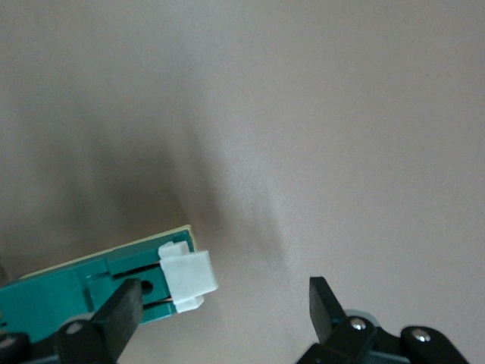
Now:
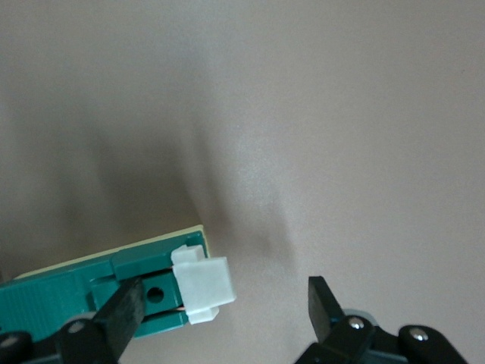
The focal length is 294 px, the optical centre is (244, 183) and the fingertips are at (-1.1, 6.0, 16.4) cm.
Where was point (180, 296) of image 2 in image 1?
[168, 287]
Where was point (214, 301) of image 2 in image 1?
[197, 290]
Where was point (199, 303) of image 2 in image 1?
[184, 293]
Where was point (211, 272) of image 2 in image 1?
[195, 264]
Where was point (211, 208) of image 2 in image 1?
[199, 209]
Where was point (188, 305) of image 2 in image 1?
[175, 296]
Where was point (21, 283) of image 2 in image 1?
[24, 282]
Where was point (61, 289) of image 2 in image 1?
[60, 285]
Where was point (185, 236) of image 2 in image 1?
[173, 235]
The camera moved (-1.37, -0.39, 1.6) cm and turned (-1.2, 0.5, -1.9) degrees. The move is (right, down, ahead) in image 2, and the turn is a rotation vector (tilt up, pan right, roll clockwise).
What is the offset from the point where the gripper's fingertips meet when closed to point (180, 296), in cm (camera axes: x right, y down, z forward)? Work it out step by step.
Match in image 1: (168, 287)
Lens distortion: small
Corrected for the turn = (168, 287) rotated by (1.2, -0.5, 1.9) degrees = (163, 278)
Parallax in y = 278 - 296 = -18 px
Pixels from centre = 278 - 183 = 95 px
Depth = (focal length * move down - pixels from centre * move ahead) / parallax = (294 * (-0.39) - 95 * 1.6) / (-18) = (-114.66 - 152) / (-18) = -266.66 / (-18) = 14.8 cm
Right of the camera = (x - centre x) * depth / focal length = (180 - 244) * 14.8 / 294 = -3.2 cm
Down from the camera = (y - centre y) * depth / focal length = (296 - 183) * 14.8 / 294 = 5.7 cm
Offset = (right, down, depth) - fingertips = (-3.2, 5.7, 14.8) - (-1.1, 6.0, 16.4) = (-2.1, -0.3, -1.6) cm
If I closed now, would that point be between the fingertips? maybe
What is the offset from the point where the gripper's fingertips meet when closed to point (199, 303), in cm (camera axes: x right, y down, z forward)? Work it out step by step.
Match in image 1: (184, 293)
Lens distortion: small
Corrected for the turn = (184, 293) rotated by (1.2, -0.5, 1.9) degrees = (178, 284)
Parallax in x = 178 - 199 = -21 px
Pixels from centre = 178 - 244 = -66 px
Depth = (focal length * move right - pixels from centre * move ahead) / parallax = (294 * (-1.37) - (-66) * 1.6) / (-21) = (-402.78 - (-105.6)) / (-21) = -297.18 / (-21) = 14.2 cm
Right of the camera = (x - centre x) * depth / focal length = (199 - 244) * 14.2 / 294 = -2.2 cm
Down from the camera = (y - centre y) * depth / focal length = (303 - 183) * 14.2 / 294 = 5.8 cm
Offset = (right, down, depth) - fingertips = (-2.2, 5.8, 14.2) - (-1.1, 6.0, 16.4) = (-1.1, -0.2, -2.2) cm
If I closed now, would that point be between the fingertips? yes
